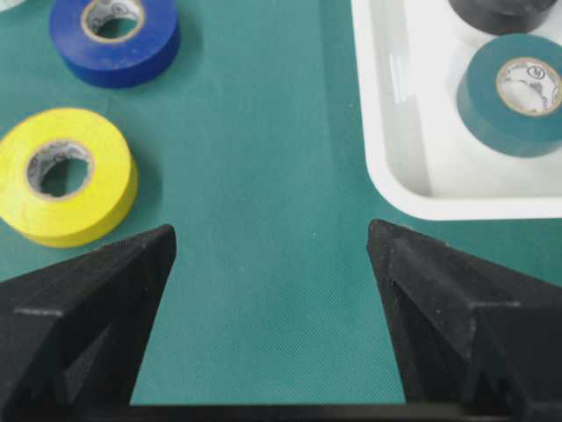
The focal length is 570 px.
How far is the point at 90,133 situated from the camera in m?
0.307

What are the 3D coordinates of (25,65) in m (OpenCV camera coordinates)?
(-0.153, -0.093, 0.345)

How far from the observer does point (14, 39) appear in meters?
0.352

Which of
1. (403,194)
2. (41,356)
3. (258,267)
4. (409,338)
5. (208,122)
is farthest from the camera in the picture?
(208,122)

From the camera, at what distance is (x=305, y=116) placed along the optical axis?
33.2 cm

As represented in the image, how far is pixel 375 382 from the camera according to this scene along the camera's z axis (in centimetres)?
27.8

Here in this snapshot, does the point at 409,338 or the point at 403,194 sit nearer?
the point at 409,338

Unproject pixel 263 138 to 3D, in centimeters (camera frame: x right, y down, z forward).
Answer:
(-0.8, -4.7, 32.7)

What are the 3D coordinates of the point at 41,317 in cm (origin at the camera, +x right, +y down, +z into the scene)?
(-3.6, 1.5, 8.7)

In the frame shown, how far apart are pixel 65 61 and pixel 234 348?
192 mm

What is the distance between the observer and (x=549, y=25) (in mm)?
353

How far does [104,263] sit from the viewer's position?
116 millimetres

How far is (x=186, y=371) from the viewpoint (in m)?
0.280

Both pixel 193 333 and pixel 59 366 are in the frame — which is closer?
pixel 59 366

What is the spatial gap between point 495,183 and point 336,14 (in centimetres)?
14.4

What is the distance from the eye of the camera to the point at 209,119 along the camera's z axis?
332 mm

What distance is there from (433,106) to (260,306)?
155 millimetres

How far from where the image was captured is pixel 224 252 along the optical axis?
0.302 meters

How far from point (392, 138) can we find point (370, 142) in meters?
0.046

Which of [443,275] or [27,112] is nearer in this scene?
[443,275]

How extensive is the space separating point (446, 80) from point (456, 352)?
0.277m

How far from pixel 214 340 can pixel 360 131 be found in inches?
5.64

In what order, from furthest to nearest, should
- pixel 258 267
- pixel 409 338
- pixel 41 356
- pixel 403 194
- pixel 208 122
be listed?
1. pixel 208 122
2. pixel 258 267
3. pixel 403 194
4. pixel 409 338
5. pixel 41 356
